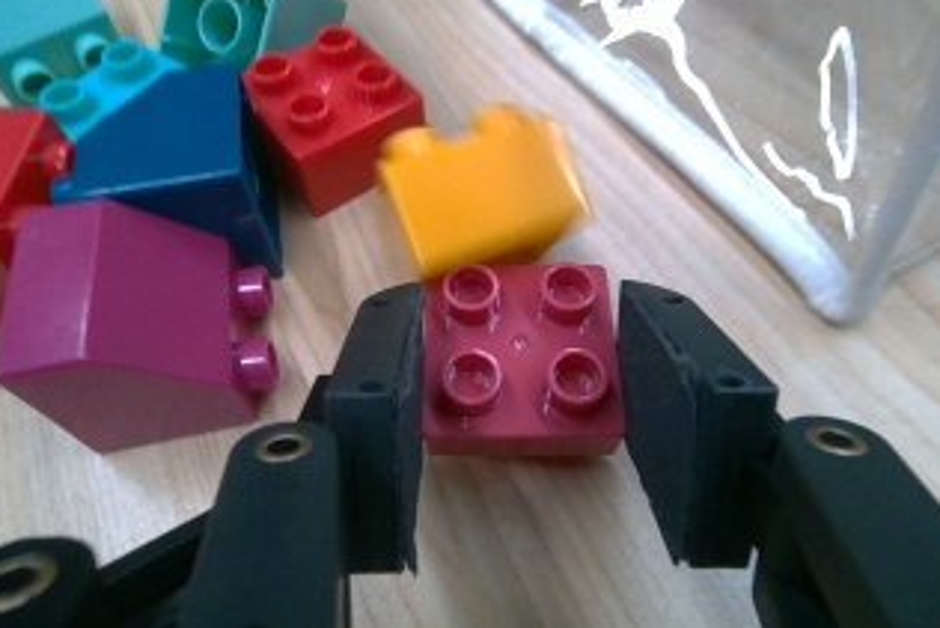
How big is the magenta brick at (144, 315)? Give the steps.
Actual span ≈ 4.1 cm
Opposite edges: (117, 452), (164, 221)
Apparent span = √((164 − 117)² + (452 − 221)²) = 236 px
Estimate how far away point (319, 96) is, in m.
0.134
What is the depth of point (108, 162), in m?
0.114
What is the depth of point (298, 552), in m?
0.051
